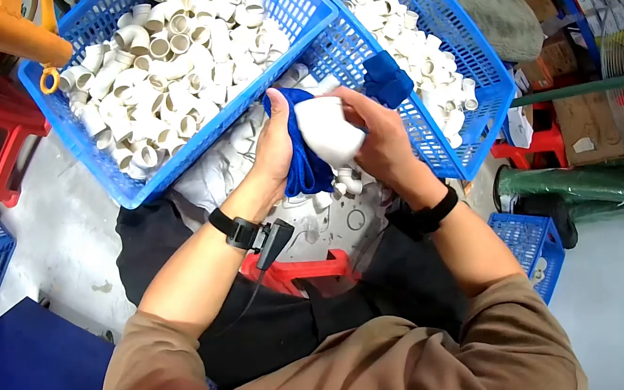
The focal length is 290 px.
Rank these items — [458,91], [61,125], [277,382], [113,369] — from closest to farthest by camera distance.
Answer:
[113,369] → [277,382] → [61,125] → [458,91]

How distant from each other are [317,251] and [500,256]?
833 mm

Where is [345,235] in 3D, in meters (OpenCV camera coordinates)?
(0.131, 0.159, 1.140)

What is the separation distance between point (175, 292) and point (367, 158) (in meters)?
0.287

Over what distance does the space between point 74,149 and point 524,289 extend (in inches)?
30.88

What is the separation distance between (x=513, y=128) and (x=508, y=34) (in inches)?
21.16

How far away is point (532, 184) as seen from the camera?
1.394 metres

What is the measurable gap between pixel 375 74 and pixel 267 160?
19.46 inches

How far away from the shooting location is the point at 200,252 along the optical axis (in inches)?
12.92

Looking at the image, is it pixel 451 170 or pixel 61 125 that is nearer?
pixel 61 125

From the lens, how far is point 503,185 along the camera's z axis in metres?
1.516

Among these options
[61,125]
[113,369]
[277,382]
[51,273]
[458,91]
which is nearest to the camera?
[113,369]

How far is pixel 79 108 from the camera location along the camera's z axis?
0.566 m

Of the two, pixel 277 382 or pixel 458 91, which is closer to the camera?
pixel 277 382

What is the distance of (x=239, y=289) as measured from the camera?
0.435 metres

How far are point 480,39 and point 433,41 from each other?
7.82 inches

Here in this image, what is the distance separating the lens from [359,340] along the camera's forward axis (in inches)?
13.43

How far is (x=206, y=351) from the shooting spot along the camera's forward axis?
377 mm

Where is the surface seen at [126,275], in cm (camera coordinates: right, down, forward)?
(-29.8, 13.5, 38.9)

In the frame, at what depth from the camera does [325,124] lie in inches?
12.83

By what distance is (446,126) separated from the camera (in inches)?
34.49

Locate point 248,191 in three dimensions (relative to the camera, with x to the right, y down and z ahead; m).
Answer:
(-0.077, -0.004, 0.347)
